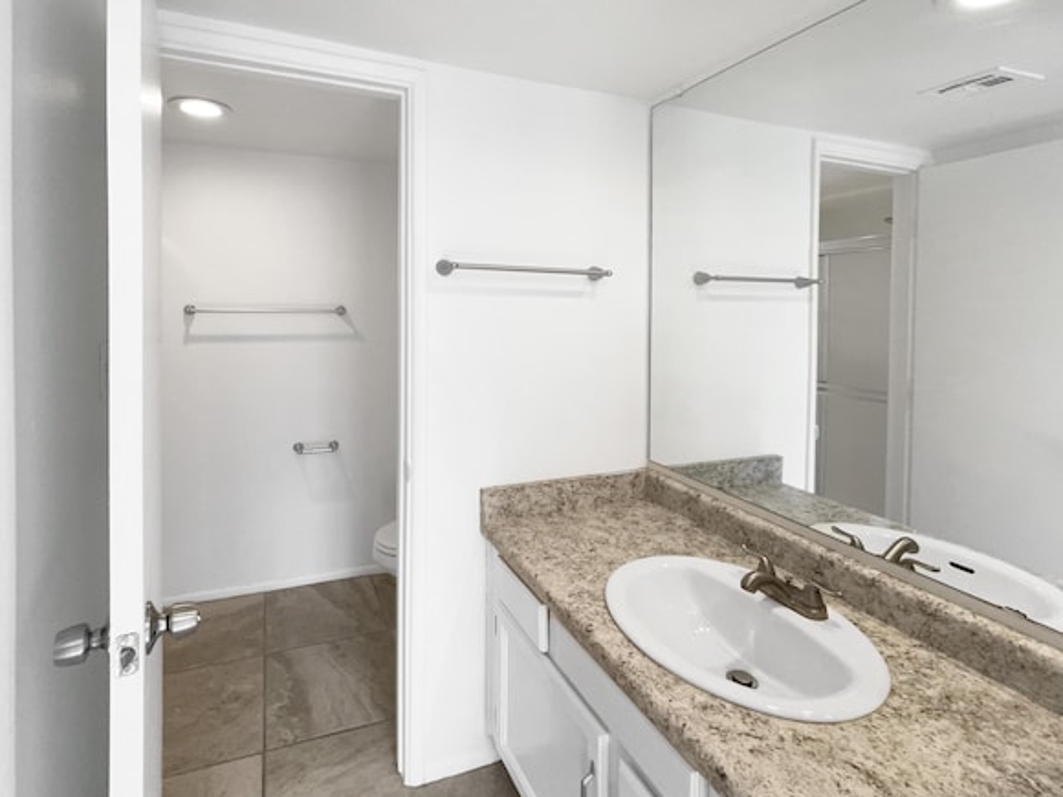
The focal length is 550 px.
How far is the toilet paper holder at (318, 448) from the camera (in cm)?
288.7
